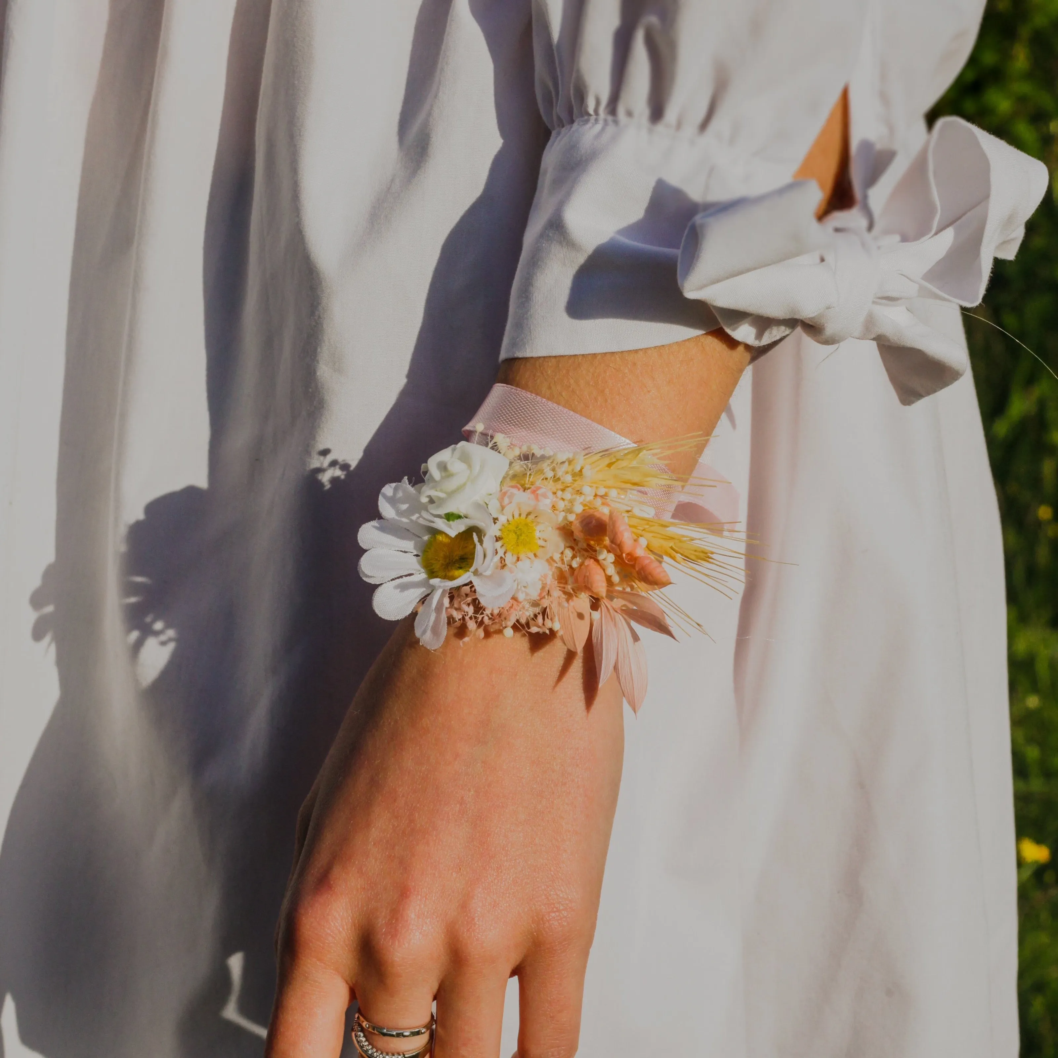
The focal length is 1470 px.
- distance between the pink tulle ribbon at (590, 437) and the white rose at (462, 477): 4 centimeters
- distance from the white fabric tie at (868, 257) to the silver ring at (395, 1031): 24 centimeters
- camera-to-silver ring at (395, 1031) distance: 37 centimeters
